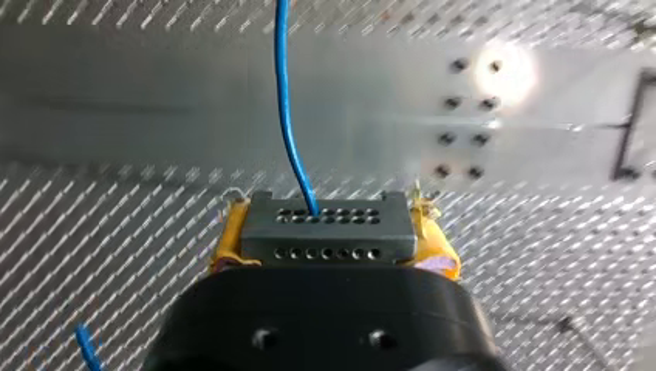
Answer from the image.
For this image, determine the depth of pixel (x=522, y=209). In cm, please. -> 46.0
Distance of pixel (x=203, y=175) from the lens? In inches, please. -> 17.7
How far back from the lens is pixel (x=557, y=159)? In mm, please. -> 443
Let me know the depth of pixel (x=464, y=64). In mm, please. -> 414
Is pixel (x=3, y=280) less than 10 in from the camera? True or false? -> False
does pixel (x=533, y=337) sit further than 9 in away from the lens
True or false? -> True
